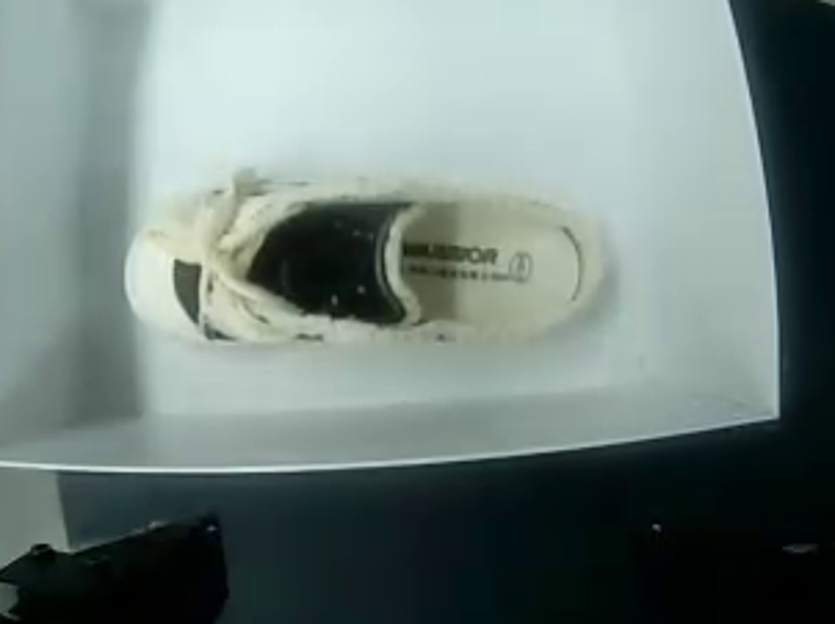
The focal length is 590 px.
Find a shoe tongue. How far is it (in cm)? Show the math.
Location: (330, 258)
Edges: (333, 202), (333, 316)
Apparent span = 316 − 202 = 114 px
Physical span ≈ 5.5 cm
Distance = focal length × physical span ÷ apparent span = 590 × 5.5 ÷ 114 = 28.5 cm
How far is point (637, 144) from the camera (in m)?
0.336
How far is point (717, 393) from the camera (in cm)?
25.3
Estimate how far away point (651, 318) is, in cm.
33.9
